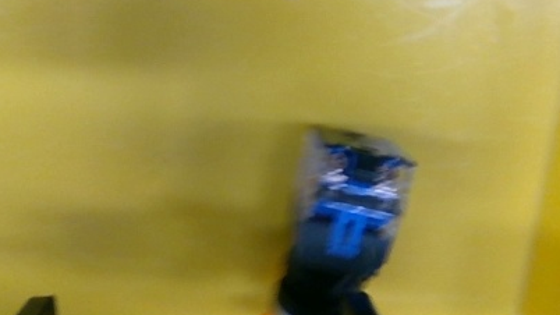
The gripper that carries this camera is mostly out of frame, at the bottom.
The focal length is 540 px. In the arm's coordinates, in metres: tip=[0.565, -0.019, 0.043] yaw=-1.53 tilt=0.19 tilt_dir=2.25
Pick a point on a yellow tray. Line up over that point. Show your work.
Yellow tray: at (80, 4)
Spot straight below the gripper: (225, 241)
Error right in the picture ~ -0.051 m
Error up in the picture ~ 0.090 m
Picture right, in the arm's axes = (cos(yaw), sin(yaw)) = (cos(-1.53), sin(-1.53)) = (0.041, -0.999)
Picture up, in the arm's axes = (-sin(yaw), cos(yaw)) = (0.999, 0.041)
Move = error right * picture right + error up * picture up = -0.051 * (0.041, -0.999) + 0.090 * (0.999, 0.041) = (0.088, 0.055) m
New position = tip + move = (0.565, -0.019) + (0.088, 0.055) = (0.653, 0.036) m
Distance to move = sqrt(0.088**2 + 0.055**2) = 0.104 m
Lined up before moving (within 0.02 m)? 0.104 >= 0.02, so no
